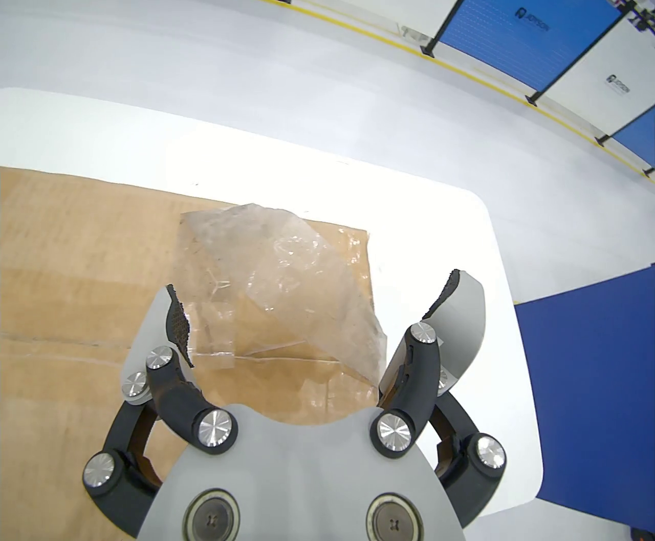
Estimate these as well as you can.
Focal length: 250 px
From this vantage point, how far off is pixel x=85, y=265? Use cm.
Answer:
Close to 16.1 cm.
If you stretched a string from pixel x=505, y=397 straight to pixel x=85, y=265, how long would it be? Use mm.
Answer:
~580 mm
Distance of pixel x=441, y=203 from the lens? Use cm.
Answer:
Roughly 51.2 cm from the viewpoint.
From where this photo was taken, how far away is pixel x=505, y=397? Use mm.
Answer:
About 390 mm from the camera.
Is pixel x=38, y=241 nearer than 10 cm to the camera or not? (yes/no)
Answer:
no
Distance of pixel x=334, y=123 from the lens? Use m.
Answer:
Looks like 1.537 m.
